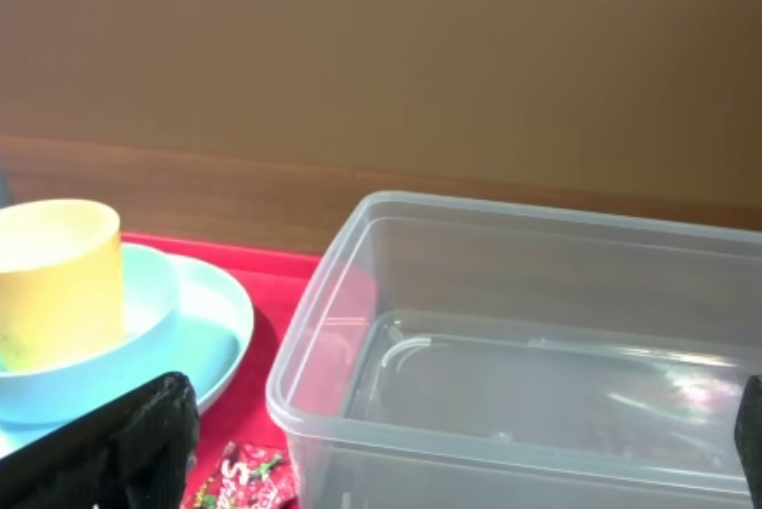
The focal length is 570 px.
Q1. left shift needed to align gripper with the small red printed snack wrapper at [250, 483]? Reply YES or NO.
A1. YES

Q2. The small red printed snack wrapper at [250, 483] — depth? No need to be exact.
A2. Around 26 cm.

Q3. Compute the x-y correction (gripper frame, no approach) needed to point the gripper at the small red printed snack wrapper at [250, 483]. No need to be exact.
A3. 10 cm to the left and 16 cm down.

